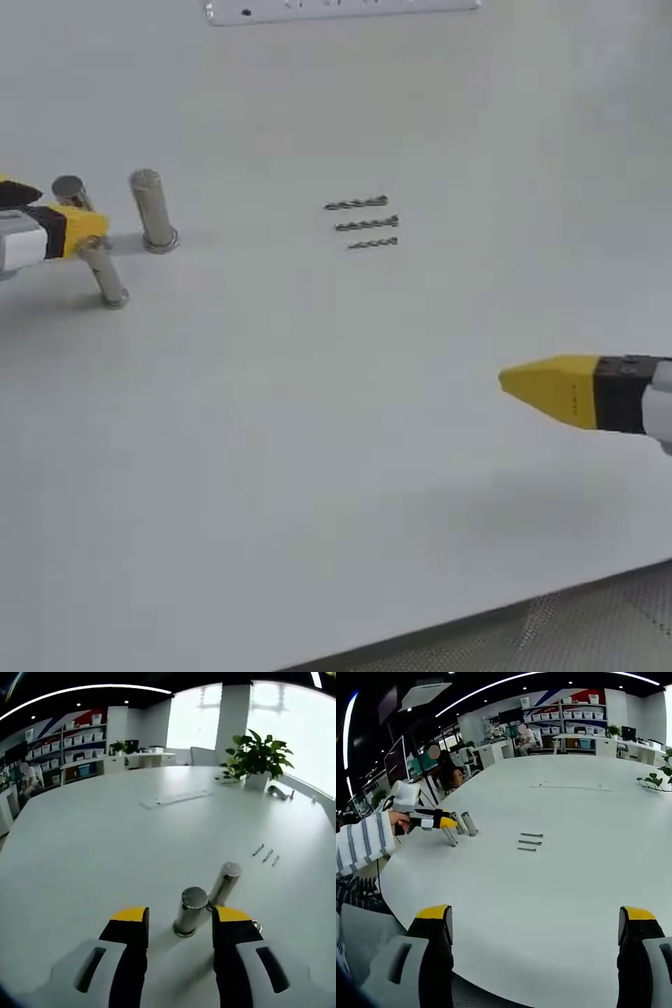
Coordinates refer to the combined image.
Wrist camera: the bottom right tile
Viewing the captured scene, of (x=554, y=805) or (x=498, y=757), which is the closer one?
(x=554, y=805)

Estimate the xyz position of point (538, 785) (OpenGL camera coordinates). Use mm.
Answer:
(122, 207, -516)

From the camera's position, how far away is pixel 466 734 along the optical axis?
15.827ft

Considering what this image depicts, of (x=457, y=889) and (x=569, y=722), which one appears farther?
(x=569, y=722)

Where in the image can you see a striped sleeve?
[344, 851]

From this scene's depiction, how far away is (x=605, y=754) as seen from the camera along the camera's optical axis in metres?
1.895

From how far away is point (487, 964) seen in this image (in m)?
0.153

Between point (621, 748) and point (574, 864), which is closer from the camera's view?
point (574, 864)

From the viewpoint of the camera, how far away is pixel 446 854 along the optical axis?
0.357 meters

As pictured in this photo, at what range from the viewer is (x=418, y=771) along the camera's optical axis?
1612mm

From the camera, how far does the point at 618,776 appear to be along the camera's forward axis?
1.499ft

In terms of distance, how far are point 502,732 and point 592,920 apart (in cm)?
493.6

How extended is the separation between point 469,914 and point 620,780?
0.660 meters

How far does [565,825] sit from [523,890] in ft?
0.586

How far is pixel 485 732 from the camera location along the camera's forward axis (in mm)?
4720

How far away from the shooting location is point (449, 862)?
1.088 ft

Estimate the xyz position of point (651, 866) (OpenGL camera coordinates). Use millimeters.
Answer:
(268, -49, -167)

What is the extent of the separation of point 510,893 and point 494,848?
0.119 metres
